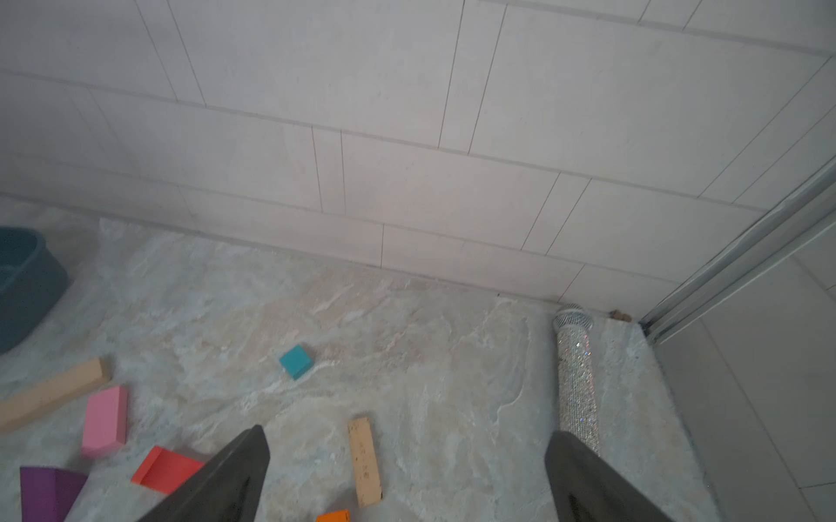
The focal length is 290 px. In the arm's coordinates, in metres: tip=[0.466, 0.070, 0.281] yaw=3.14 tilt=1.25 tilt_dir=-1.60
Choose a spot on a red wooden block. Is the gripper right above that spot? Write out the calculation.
Red wooden block: at (166, 468)
Going straight down, the gripper lands: below the image
Gap right in the image ≈ -0.215 m
Gap up in the image ≈ 0.043 m
Image right, in the arm's axes = (cos(yaw), sin(yaw)) = (cos(3.14), sin(3.14)) = (-1.000, 0.002)
Image up, in the arm's axes = (-sin(yaw), cos(yaw)) = (-0.002, -1.000)
Move = gap right × image right + gap up × image up = -0.215 × (-1.000, 0.002) + 0.043 × (-0.002, -1.000) = (0.215, -0.043) m
New position = tip + move = (0.466, 0.070) + (0.215, -0.043) = (0.681, 0.027) m
Length of the move = √(0.215² + (-0.043)²) = 0.219 m
Lined up (within 0.02 m)? 0.219 ≥ 0.02, so no
